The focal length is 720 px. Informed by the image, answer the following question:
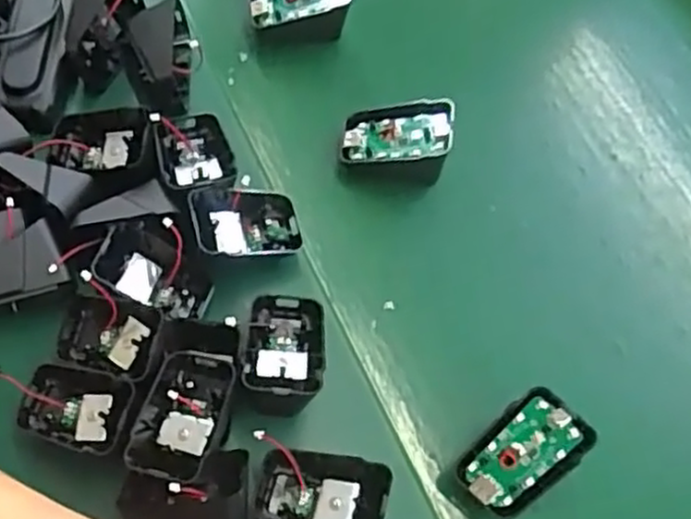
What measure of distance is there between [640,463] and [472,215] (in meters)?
0.186

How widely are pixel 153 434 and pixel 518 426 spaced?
0.200 metres

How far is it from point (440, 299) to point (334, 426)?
0.356 feet

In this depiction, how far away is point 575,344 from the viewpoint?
485 millimetres

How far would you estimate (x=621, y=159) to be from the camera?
1.827ft

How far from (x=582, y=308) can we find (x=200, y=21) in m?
0.337

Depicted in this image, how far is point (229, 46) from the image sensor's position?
0.547 m

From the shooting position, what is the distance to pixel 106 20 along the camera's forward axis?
49.6cm

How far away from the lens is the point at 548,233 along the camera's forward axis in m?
0.519

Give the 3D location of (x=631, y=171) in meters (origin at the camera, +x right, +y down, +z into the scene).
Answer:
(0.186, -0.053, 0.554)

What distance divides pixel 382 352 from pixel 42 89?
0.279 metres

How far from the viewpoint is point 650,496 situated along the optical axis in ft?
1.507

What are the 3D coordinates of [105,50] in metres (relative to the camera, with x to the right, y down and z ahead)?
(-0.171, -0.144, 0.514)

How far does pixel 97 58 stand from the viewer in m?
0.503

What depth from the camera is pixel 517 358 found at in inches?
18.68

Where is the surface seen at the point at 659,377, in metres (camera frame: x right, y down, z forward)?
(0.187, 0.078, 0.484)

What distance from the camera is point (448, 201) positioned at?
0.515 metres

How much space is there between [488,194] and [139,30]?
259 millimetres
